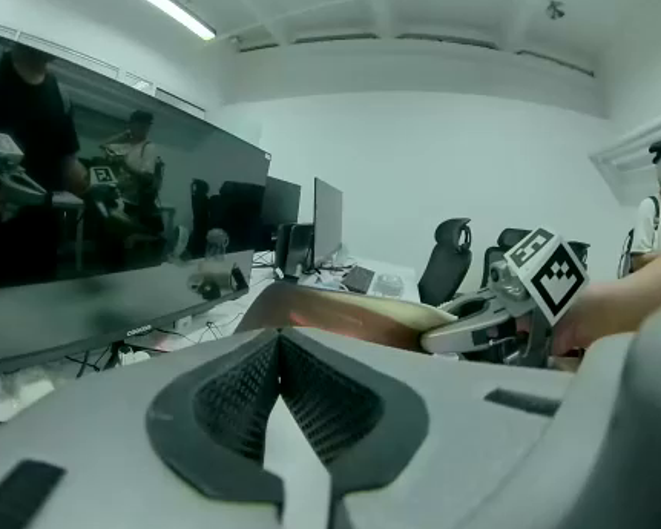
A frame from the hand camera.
Operator: Which is nearer to the camera, would you say: the surface at (319, 379) or the surface at (309, 88)?
Robot: The surface at (319, 379).
Operator: Need depth of the surface at (425, 31) from the camera.
Robot: 2.00m.
Operator: Seen from the camera, which is farther off, the surface at (82, 134) or the surface at (183, 100)?
Robot: The surface at (183, 100).
Operator: Tell me the distance between the camera and the surface at (422, 200).
Robot: 2.39m.
Operator: What distance separates the surface at (184, 212) from the camera?
Robot: 0.32m.
Operator: Estimate how far the surface at (183, 100) lies from the surface at (422, 200) in the physical scene.
Robot: 3.28m.
Operator: What's the spatial distance between the surface at (184, 212) and the surface at (319, 379)?
Robot: 0.35m.
Operator: need distance the surface at (425, 31) to the surface at (309, 88)
Robot: 1.71m.
